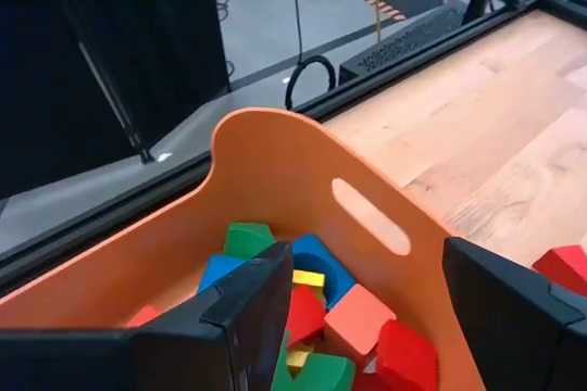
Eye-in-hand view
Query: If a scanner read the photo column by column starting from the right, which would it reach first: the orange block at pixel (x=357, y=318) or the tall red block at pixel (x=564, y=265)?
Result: the tall red block
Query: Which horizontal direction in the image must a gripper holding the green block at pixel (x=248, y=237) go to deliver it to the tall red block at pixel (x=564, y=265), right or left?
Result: right
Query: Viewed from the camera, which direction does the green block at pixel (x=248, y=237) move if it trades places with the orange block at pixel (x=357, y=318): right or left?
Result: right
